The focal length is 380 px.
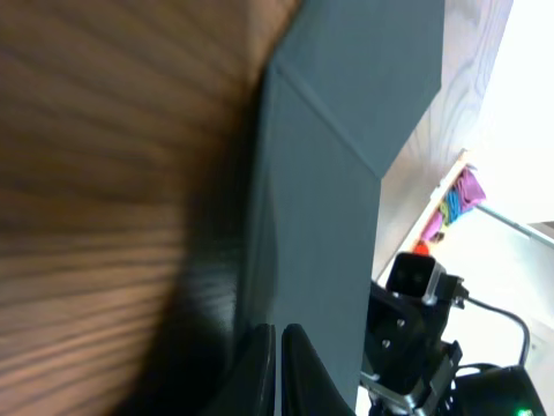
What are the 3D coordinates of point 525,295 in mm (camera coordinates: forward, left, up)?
(2110, -1412, -495)

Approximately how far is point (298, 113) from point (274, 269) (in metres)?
0.058

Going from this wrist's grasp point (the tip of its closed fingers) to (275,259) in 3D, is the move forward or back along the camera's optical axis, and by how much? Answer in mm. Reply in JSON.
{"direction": "forward", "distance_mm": 46}

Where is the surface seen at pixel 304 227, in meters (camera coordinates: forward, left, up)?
(0.154, -0.011, -0.008)

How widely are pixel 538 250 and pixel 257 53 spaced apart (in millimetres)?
2441

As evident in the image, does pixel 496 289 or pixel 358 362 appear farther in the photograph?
pixel 496 289

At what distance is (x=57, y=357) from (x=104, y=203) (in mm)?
44

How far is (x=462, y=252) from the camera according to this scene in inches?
84.20

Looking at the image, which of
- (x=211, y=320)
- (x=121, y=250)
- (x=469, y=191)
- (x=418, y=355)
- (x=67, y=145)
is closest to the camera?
(x=67, y=145)

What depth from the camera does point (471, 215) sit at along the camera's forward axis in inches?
81.90

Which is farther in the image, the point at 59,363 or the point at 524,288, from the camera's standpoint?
the point at 524,288

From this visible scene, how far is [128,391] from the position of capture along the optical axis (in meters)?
0.133

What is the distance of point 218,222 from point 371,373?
217 mm

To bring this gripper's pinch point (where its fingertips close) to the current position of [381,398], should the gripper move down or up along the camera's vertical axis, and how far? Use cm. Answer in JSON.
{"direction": "down", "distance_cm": 10.8}

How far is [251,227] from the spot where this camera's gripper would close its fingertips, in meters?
0.042

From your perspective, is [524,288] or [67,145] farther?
[524,288]

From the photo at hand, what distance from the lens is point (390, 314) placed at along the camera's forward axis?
292 millimetres

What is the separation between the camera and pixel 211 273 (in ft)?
0.441

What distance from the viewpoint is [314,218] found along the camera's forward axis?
161 mm

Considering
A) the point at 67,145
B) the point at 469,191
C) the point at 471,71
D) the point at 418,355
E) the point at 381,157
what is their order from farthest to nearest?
the point at 469,191
the point at 471,71
the point at 418,355
the point at 381,157
the point at 67,145

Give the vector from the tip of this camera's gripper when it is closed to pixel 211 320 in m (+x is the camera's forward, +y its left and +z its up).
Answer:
(0.063, 0.026, -0.014)

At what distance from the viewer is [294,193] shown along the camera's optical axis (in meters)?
0.140

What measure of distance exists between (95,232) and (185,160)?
1.00 inches

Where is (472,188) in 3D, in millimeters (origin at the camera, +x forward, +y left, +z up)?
(1236, -648, 63)

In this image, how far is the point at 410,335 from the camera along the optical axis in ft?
0.950

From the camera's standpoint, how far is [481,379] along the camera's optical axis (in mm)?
310

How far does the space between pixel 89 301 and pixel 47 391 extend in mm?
29
